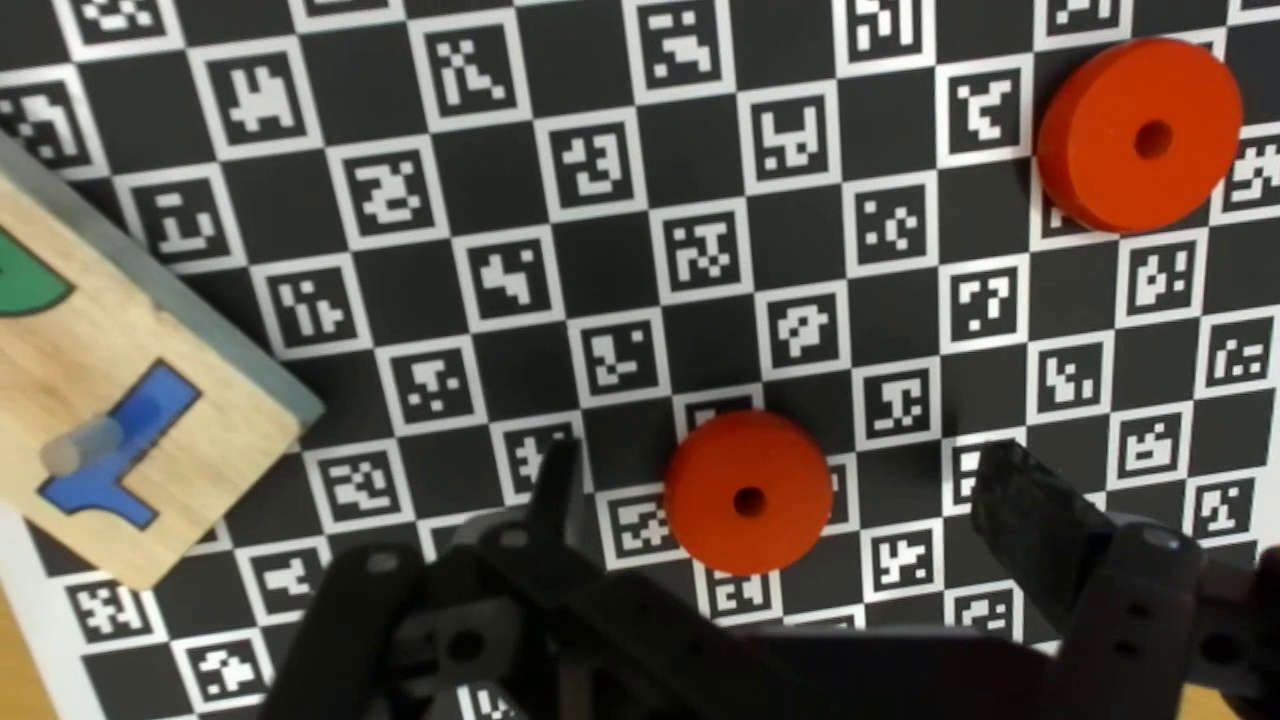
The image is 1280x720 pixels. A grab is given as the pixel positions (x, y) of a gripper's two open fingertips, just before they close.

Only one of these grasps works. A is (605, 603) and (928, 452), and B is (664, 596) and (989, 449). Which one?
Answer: A

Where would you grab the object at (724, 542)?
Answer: [[626, 542], [864, 426]]

